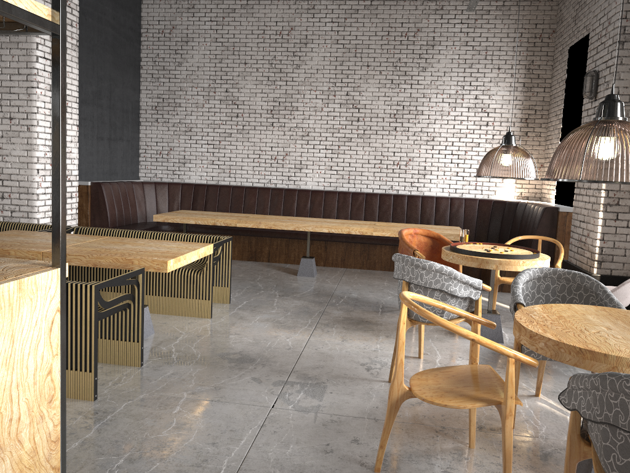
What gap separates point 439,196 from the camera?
8527mm

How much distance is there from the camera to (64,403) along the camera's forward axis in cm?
225

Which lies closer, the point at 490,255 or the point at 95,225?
the point at 490,255

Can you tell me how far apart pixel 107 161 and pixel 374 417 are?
6.79 meters

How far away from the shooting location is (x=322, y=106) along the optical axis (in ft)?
29.8

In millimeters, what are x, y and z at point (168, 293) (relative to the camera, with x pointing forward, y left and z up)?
(5308, 1422, -662)

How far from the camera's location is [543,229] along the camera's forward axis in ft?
22.7

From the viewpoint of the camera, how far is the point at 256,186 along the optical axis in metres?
8.96

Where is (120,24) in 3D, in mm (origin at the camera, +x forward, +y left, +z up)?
(8728, 3116, 3203)

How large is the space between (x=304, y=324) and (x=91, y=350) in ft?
7.38

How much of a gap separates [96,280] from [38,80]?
2.40 meters

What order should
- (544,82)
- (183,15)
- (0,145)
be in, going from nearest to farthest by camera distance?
(0,145) → (544,82) → (183,15)

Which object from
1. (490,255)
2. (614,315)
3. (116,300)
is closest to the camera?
(614,315)

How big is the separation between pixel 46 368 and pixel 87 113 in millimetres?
6659

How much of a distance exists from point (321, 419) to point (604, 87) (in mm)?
4252

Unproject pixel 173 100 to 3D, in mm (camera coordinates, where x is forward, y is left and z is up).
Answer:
(9456, 2458, 2169)

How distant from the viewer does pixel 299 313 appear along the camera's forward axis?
5.57 meters

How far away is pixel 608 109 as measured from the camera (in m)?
2.42

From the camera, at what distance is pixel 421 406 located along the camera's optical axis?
3484 millimetres

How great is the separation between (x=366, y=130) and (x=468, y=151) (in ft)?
5.49

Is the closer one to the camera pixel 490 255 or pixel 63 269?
pixel 63 269

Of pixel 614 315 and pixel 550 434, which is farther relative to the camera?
pixel 550 434

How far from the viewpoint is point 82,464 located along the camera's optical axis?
8.69 feet
